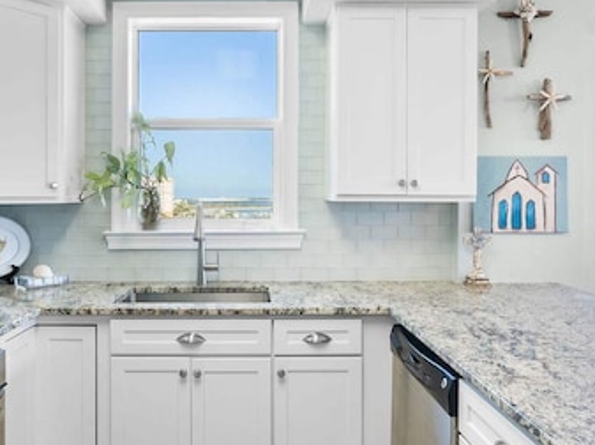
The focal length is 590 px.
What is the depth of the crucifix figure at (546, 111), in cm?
298.0
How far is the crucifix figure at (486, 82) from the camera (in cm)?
298.0
